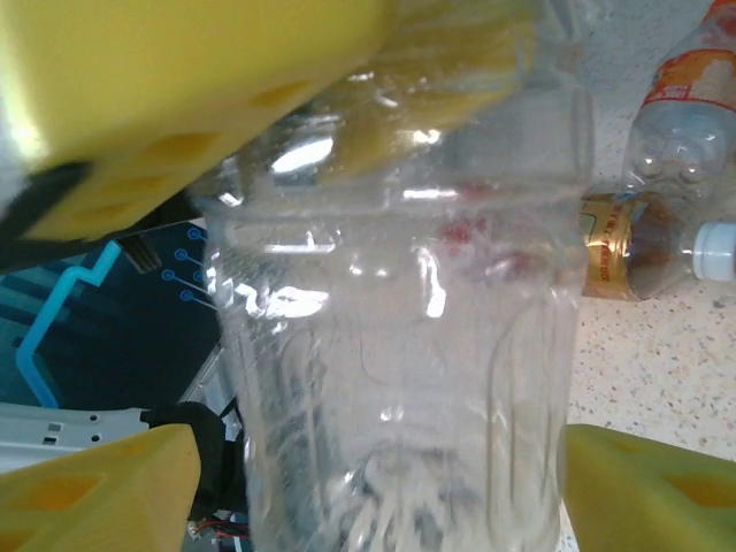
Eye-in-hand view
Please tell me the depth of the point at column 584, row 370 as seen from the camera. About 11.3 inches.
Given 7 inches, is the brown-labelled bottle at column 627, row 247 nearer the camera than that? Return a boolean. False
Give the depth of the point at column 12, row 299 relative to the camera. About 21.8 inches.
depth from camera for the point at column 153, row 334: About 26.9 inches.
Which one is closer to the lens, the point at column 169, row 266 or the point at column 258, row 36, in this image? The point at column 258, row 36.
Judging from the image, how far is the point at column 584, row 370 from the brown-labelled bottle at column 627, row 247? About 3.5 inches.
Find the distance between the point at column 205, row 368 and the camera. About 28.7 inches.
